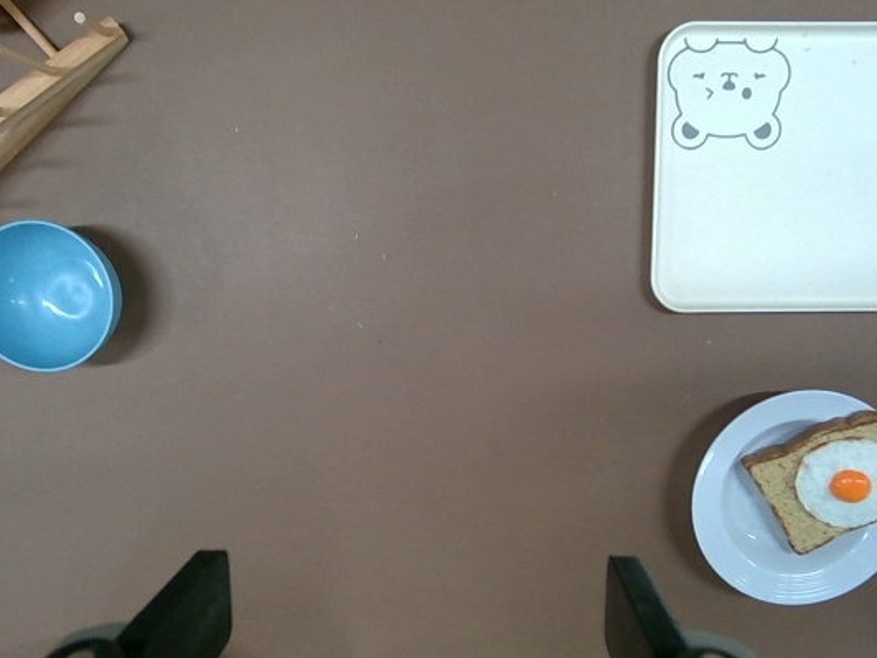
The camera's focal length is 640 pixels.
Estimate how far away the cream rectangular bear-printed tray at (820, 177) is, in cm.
59.8
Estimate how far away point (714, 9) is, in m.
0.59
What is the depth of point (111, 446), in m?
0.64
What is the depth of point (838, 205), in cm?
61.3
